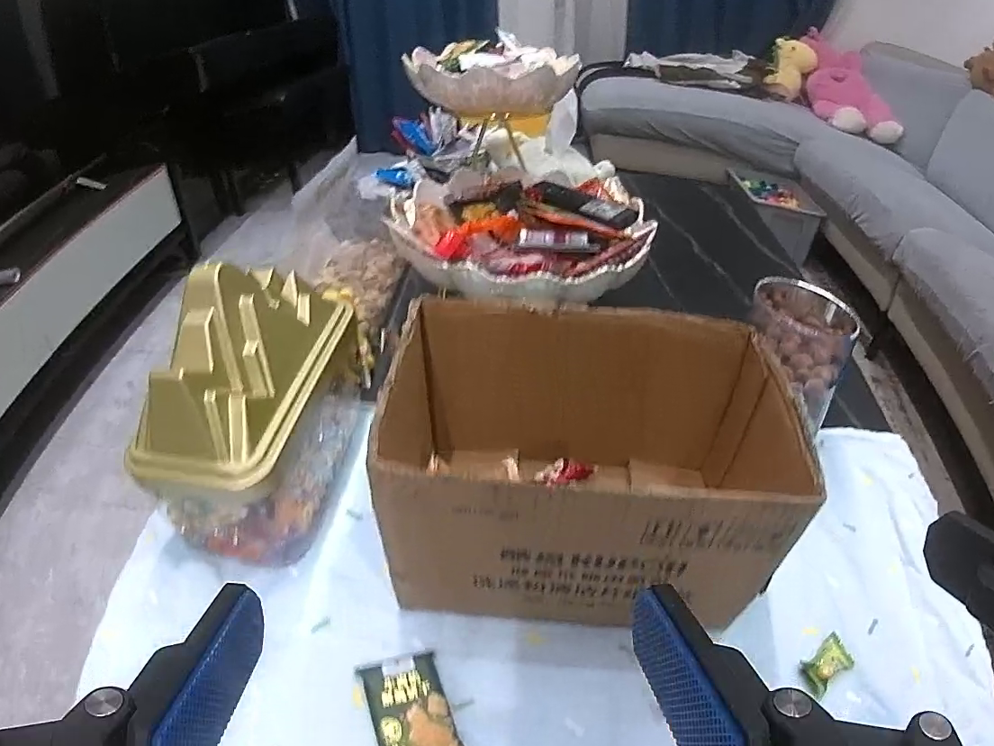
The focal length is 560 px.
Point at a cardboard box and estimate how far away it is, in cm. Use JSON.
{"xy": [561, 369], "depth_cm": 37.2}
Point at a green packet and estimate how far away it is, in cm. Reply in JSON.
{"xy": [411, 714], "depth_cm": 30.3}
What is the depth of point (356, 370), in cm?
48.2
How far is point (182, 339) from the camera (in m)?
0.328
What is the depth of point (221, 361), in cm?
33.5
